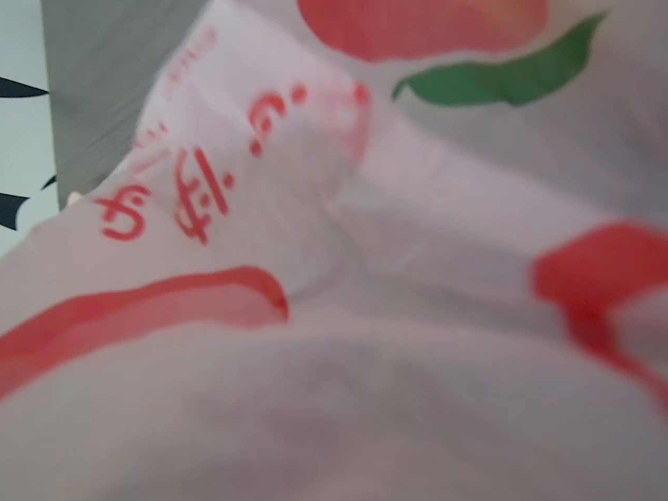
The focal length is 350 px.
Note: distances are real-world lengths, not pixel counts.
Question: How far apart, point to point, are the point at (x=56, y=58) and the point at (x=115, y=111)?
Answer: About 6.3 inches

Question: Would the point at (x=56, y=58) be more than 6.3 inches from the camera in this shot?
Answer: Yes

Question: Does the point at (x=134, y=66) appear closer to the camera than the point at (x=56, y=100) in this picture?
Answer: Yes

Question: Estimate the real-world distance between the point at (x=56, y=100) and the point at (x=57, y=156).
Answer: About 2.4 inches

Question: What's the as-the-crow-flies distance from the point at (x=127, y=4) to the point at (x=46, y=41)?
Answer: About 7.7 inches

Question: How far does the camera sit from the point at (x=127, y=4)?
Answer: About 12.0 inches

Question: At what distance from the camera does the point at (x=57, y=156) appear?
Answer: About 15.6 inches

